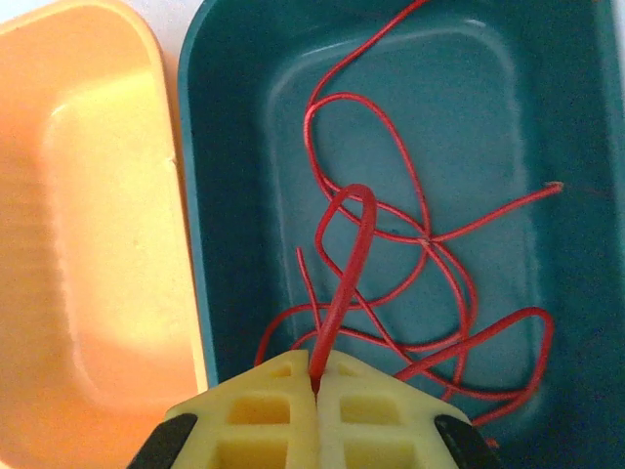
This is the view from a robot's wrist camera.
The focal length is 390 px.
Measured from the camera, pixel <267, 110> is 22.0 cm away.
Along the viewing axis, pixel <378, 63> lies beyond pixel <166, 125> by 3.1 cm.
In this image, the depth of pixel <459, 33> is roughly 19.0 cm.
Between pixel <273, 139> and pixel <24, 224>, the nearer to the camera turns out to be pixel <273, 139>.
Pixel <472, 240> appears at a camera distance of 19.4 cm.
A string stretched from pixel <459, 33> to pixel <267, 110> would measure 10.8 cm.
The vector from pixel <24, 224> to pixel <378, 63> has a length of 25.0 cm.
